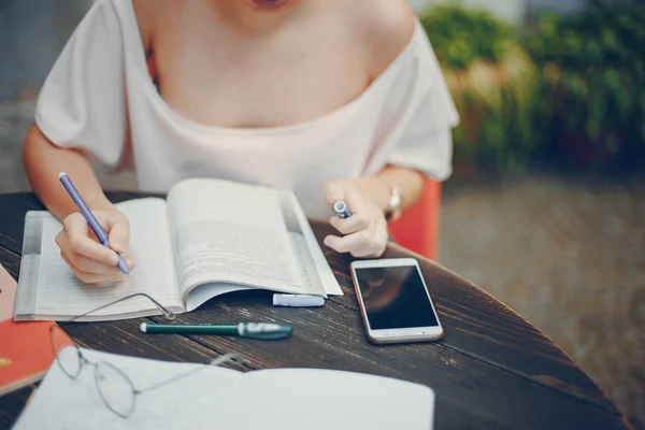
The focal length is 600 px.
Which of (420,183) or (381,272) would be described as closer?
(381,272)

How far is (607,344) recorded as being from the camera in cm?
189

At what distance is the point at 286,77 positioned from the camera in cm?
103

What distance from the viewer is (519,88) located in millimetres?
2584

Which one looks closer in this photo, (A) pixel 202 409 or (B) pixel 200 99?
(A) pixel 202 409

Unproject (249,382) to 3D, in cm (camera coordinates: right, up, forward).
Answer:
(-8, -18, 67)

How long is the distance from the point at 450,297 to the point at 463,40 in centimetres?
205

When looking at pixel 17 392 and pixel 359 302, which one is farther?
pixel 359 302

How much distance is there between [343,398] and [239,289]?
22cm

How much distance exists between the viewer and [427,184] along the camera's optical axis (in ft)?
4.22

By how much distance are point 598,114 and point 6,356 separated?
2573 mm

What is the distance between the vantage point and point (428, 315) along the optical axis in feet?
2.57

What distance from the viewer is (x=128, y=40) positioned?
101 centimetres

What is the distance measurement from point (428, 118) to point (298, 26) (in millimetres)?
319

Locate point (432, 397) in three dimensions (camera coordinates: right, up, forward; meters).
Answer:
(0.12, -0.20, 0.66)

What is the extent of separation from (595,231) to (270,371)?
2077 mm

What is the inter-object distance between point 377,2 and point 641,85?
6.77ft

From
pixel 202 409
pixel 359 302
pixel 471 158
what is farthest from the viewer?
pixel 471 158

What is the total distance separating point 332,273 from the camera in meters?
0.87

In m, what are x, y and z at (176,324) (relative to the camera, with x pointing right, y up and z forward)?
(-0.18, -0.14, 0.75)

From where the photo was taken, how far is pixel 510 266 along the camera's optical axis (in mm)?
2227

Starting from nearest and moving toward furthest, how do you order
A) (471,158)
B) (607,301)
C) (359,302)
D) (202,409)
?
(202,409) < (359,302) < (607,301) < (471,158)

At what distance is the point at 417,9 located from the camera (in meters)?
2.98
